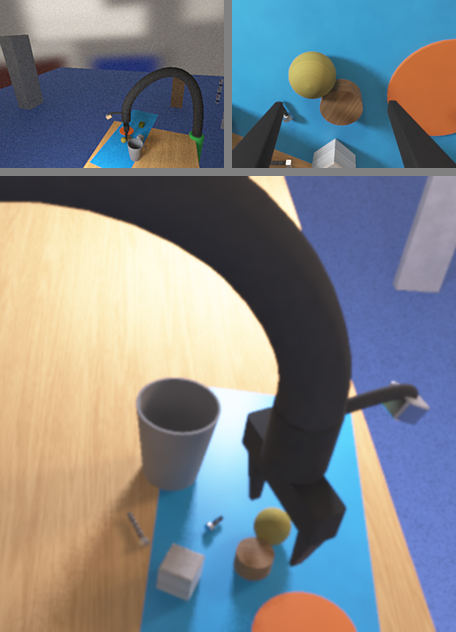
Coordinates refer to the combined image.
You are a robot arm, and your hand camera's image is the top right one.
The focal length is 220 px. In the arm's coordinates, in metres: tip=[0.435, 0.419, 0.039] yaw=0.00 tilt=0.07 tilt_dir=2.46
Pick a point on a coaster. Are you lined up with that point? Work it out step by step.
Coaster: at (443, 86)
Spot straight below the gripper: (337, 79)
Offset right in the image ≈ 0.098 m
Offset up in the image ≈ -0.004 m
Image right, in the arm's axes = (cos(yaw), sin(yaw)) = (cos(0.00), sin(0.00)) = (1.000, 0.000)
Image up, in the arm's axes = (-sin(yaw), cos(yaw)) = (0.000, 1.000)
Move = offset right × image right + offset up × image up = 0.098 × (1.000, 0.000) + (-0.004) × (0.000, 1.000) = (0.098, -0.004) m
New position = tip + move = (0.435, 0.419) + (0.098, -0.004) = (0.533, 0.415) m
Distance to move = √(0.098² + (-0.004)²) = 0.098 m
Lined up (within 0.02 m)? 0.098 ≥ 0.02, so no
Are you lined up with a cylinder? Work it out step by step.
Cylinder: at (342, 103)
Spot straight below the gripper: (337, 79)
Offset right in the image ≈ 0.005 m
Offset up in the image ≈ -0.013 m
Image right, in the arm's axes = (cos(yaw), sin(yaw)) = (cos(0.00), sin(0.00)) = (1.000, 0.000)
Image up, in the arm's axes = (-sin(yaw), cos(yaw)) = (0.000, 1.000)
Move = offset right × image right + offset up × image up = 0.005 × (1.000, 0.000) + (-0.013) × (0.000, 1.000) = (0.005, -0.013) m
New position = tip + move = (0.435, 0.419) + (0.005, -0.013) = (0.440, 0.406) m
Distance to move = √(0.005² + (-0.013)²) = 0.014 m
Lined up (within 0.02 m)? 0.014 < 0.02, so yes
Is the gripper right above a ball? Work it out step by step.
Ball: at (312, 75)
Spot straight below the gripper: (337, 79)
Offset right in the image ≈ -0.017 m
Offset up in the image ≈ 0.024 m
Image right, in the arm's axes = (cos(yaw), sin(yaw)) = (cos(0.00), sin(0.00)) = (1.000, 0.000)
Image up, in the arm's axes = (-sin(yaw), cos(yaw)) = (0.000, 1.000)
Move = offset right × image right + offset up × image up = -0.017 × (1.000, 0.000) + 0.024 × (0.000, 1.000) = (-0.017, 0.024) m
New position = tip + move = (0.435, 0.419) + (-0.017, 0.024) = (0.418, 0.443) m
Distance to move = √((-0.017)² + 0.024²) = 0.029 m
Lined up (within 0.02 m)? 0.029 ≥ 0.02, so no
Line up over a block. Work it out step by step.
Block: at (334, 156)
Spot straight below the gripper: (337, 79)
Offset right in the image ≈ -0.003 m
Offset up in the image ≈ -0.074 m
Image right, in the arm's axes = (cos(yaw), sin(yaw)) = (cos(0.00), sin(0.00)) = (1.000, 0.000)
Image up, in the arm's axes = (-sin(yaw), cos(yaw)) = (0.000, 1.000)
Move = offset right × image right + offset up × image up = -0.003 × (1.000, 0.000) + (-0.074) × (0.000, 1.000) = (-0.003, -0.074) m
New position = tip + move = (0.435, 0.419) + (-0.003, -0.074) = (0.432, 0.345) m
Distance to move = √((-0.003)² + (-0.074)²) = 0.074 m
Lined up already (within 0.02 m)? 0.074 ≥ 0.02, so no
